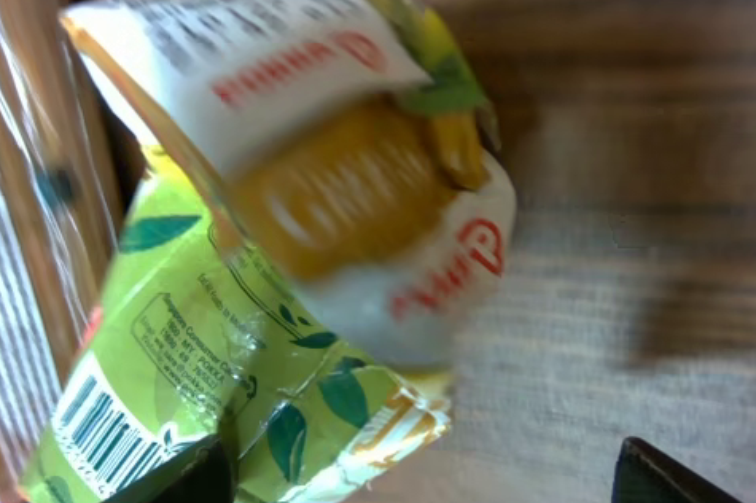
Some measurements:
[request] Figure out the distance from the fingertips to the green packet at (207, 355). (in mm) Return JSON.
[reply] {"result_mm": 43}
